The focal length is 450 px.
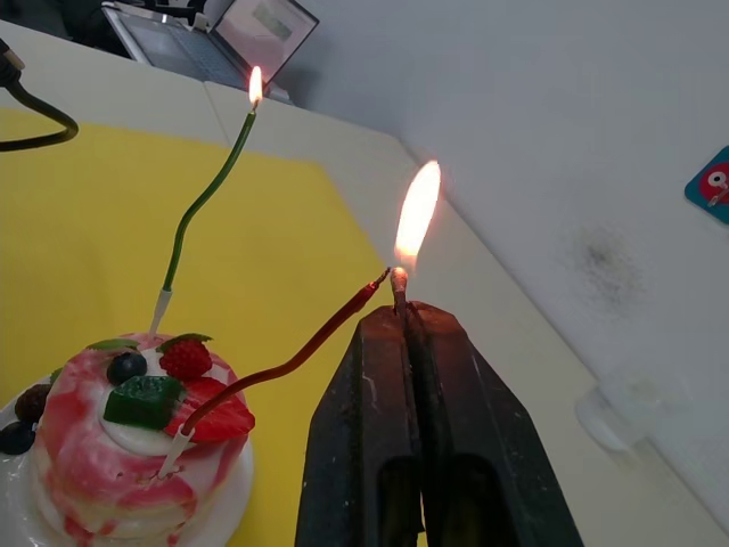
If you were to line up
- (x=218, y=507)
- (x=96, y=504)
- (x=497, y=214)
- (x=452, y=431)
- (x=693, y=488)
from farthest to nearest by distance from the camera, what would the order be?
(x=497, y=214) > (x=693, y=488) > (x=218, y=507) > (x=96, y=504) > (x=452, y=431)

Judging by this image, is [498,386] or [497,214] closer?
[498,386]

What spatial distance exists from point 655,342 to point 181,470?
560 mm

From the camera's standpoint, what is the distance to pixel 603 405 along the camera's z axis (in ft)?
1.61

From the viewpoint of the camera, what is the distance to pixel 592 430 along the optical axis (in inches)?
18.86

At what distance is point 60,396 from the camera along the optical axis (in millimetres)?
174

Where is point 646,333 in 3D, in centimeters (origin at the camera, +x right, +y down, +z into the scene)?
(34.8, 7.9, 54.6)

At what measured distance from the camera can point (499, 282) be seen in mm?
643

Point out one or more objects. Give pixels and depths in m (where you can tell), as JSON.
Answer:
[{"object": "short burning match", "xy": [399, 287], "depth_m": 0.103}, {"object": "green candle", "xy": [202, 201]}, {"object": "small round pink-and-white cake", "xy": [133, 448], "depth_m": 0.168}, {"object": "red candle", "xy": [299, 354]}]

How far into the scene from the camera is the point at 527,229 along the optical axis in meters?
0.68

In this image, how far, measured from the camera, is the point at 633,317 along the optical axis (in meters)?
0.56

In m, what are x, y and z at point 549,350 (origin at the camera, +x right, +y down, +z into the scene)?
(0.237, 0.104, 0.569)

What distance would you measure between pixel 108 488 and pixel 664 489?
0.54m

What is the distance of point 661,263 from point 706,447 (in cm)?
21.3

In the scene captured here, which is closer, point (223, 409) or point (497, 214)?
point (223, 409)

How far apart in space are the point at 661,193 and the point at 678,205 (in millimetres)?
26

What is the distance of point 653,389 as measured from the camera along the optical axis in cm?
49.6

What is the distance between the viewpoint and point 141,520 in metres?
0.17
